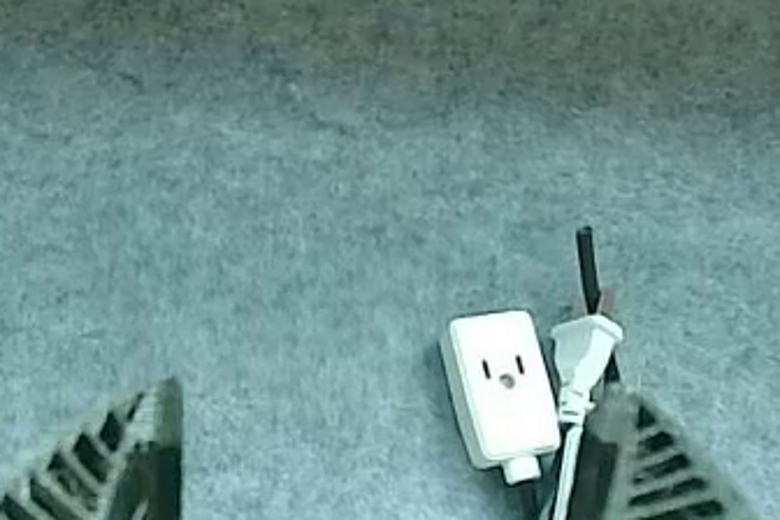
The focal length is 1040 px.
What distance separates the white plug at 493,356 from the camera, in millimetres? 354 millimetres
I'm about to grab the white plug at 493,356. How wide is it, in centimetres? 3.2 centimetres
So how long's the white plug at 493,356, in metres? 0.054 metres
